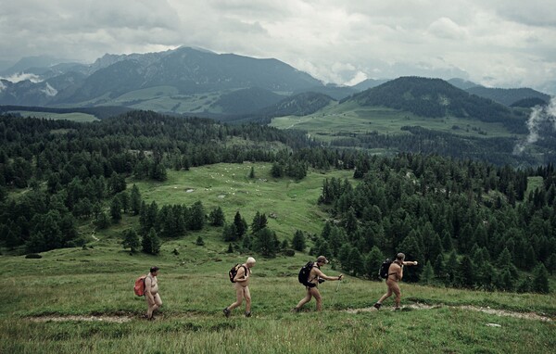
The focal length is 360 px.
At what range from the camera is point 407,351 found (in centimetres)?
1366

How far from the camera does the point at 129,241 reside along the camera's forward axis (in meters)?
79.4

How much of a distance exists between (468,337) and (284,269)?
5243cm

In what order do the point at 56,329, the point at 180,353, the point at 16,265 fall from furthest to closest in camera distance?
the point at 16,265 > the point at 56,329 > the point at 180,353

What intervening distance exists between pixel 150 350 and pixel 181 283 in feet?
88.1

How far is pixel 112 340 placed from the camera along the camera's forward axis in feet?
48.1

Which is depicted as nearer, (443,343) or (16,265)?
(443,343)

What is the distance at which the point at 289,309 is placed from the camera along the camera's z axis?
2312cm

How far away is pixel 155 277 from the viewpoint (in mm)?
21391

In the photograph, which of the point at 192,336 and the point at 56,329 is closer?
the point at 192,336

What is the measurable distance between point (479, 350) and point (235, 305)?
40.5ft

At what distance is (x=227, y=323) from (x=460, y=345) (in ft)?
35.7

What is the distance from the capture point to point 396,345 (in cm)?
1460

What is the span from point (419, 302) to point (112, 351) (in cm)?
2015

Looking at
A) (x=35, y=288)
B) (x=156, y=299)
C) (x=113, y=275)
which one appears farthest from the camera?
(x=113, y=275)

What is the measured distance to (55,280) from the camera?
131ft

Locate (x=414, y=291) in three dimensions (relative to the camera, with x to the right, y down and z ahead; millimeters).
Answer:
(11099, 9293, 29562)

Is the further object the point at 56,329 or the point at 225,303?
the point at 225,303

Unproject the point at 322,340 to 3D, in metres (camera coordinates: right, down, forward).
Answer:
(1.77, 6.44, 14.34)

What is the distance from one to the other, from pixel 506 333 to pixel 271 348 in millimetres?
12780

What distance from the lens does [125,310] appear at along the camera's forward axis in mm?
22875

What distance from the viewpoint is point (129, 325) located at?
1830cm

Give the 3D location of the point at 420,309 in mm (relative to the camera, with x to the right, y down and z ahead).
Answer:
(8956, 8314, 22922)
